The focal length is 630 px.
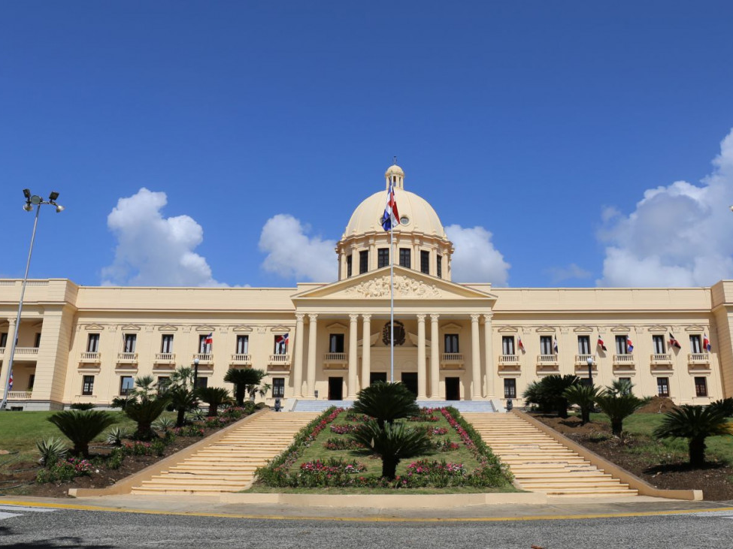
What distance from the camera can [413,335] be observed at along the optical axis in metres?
49.6

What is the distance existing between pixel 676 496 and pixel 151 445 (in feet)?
56.5

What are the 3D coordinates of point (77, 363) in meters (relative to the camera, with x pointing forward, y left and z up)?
(51.38, 22.62, -6.98)

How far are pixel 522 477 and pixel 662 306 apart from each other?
34955 mm

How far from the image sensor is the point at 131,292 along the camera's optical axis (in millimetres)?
53532

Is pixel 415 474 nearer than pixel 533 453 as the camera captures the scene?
Yes

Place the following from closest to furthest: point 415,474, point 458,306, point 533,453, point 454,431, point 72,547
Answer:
1. point 72,547
2. point 415,474
3. point 533,453
4. point 454,431
5. point 458,306

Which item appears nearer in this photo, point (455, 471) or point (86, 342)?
point (455, 471)

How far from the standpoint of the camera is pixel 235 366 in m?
50.2

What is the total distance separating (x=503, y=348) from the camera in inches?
1962

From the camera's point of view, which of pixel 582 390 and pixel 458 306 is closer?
pixel 582 390

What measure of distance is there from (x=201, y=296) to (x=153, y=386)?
30.5 feet

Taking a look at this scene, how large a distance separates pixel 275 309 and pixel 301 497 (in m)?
35.8

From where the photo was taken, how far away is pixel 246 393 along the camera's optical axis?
48.2 m

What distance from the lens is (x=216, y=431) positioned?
27714 mm

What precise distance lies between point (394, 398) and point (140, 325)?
107ft

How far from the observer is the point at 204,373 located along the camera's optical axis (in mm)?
50461

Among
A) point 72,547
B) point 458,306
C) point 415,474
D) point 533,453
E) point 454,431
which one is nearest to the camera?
point 72,547

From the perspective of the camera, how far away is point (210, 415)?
103ft

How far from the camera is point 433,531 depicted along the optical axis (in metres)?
10.8

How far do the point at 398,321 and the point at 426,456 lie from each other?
28.0 m

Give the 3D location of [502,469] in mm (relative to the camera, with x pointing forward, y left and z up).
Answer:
(20547, -4499, -6434)

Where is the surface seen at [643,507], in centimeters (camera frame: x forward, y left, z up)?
(1499, -678, -572)
